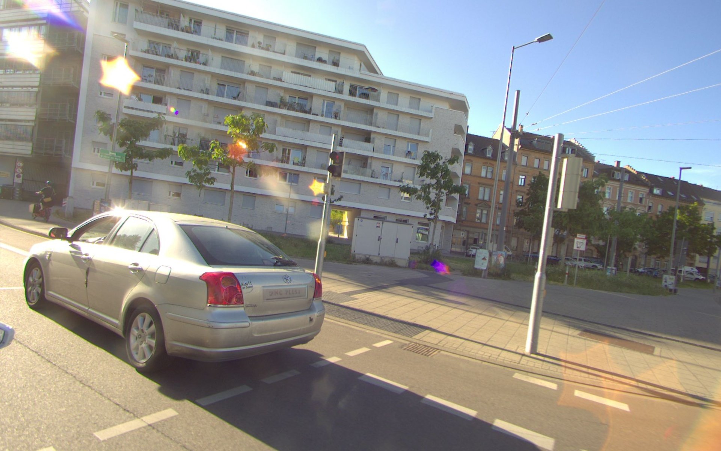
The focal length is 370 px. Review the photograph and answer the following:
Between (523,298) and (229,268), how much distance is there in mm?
11119

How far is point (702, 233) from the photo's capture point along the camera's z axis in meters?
49.6

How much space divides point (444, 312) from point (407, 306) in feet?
2.79

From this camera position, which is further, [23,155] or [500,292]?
[23,155]

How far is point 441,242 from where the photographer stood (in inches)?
1906

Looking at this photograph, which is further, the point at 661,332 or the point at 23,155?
the point at 23,155

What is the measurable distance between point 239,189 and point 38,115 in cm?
2029

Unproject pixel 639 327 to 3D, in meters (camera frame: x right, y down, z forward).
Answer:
(7.19, 2.29, 9.61)

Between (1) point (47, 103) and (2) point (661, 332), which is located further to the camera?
(1) point (47, 103)

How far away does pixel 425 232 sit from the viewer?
164 feet

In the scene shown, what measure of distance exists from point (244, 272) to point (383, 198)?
40.1 meters

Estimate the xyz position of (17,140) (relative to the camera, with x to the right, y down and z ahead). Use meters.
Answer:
(-34.31, -9.10, 36.86)

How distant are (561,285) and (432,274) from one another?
25.6ft

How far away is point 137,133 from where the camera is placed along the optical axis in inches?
802

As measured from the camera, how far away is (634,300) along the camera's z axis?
54.4ft

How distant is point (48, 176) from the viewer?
4341cm

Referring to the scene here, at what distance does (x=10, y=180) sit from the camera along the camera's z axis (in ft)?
135

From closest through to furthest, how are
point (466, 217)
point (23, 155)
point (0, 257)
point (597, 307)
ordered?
point (0, 257) < point (597, 307) < point (23, 155) < point (466, 217)

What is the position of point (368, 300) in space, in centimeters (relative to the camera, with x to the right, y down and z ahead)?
(16, 147, 868)

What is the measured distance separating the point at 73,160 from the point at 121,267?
137 ft

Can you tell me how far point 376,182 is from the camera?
41.9 metres

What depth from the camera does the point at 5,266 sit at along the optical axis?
299 inches

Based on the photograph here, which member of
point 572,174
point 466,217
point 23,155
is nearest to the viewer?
point 572,174
